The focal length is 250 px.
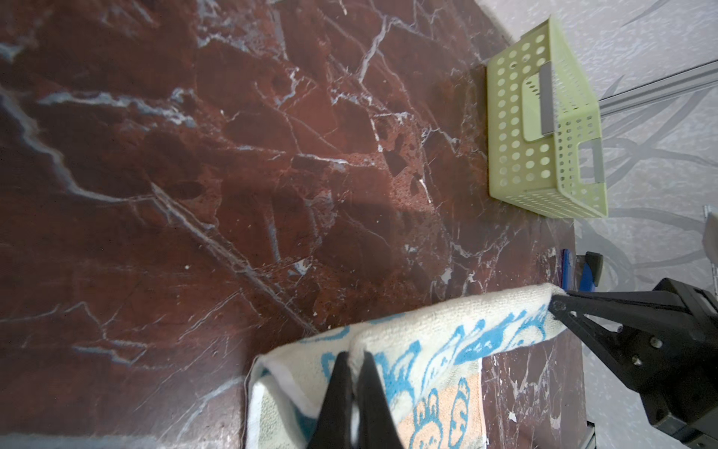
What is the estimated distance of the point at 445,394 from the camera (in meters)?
0.251

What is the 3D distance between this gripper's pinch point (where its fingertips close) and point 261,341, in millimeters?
84

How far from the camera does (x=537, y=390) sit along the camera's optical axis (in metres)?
0.413

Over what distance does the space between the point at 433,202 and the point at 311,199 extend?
14.6cm

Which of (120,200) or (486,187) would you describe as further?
(486,187)

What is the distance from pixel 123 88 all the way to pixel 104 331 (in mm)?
107

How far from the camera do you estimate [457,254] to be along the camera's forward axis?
294 millimetres

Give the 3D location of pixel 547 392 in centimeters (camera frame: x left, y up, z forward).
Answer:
(-33.2, -27.6, 43.9)

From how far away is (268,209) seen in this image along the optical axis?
162 mm

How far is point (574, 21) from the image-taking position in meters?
0.439

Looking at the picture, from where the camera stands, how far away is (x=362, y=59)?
22.2 centimetres

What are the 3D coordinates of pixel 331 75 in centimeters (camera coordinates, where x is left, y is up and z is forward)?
(2.0, 11.0, 20.0)

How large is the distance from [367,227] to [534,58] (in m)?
0.307

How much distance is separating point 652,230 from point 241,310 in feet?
2.782

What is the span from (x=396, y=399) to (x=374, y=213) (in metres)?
0.133

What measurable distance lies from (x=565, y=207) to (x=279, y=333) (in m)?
0.435

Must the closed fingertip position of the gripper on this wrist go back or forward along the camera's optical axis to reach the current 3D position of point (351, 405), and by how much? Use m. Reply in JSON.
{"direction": "back", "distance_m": 0.020}

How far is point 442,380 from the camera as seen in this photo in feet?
0.816

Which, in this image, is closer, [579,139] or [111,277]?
[111,277]

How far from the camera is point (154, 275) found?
0.410 feet

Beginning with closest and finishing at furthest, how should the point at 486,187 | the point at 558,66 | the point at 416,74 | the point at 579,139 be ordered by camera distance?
the point at 416,74 < the point at 486,187 < the point at 558,66 < the point at 579,139

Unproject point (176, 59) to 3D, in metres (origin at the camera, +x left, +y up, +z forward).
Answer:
(0.098, 0.083, 0.137)

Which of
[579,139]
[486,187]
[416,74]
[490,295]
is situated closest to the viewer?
[490,295]

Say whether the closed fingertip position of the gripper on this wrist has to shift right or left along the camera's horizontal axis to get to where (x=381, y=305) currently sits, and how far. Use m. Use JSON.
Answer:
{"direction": "right", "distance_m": 0.021}

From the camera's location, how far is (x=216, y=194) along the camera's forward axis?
0.144 meters

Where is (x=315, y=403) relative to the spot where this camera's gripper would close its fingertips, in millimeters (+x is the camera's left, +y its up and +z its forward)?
(15, -13, 2)

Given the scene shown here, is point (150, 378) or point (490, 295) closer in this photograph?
point (150, 378)
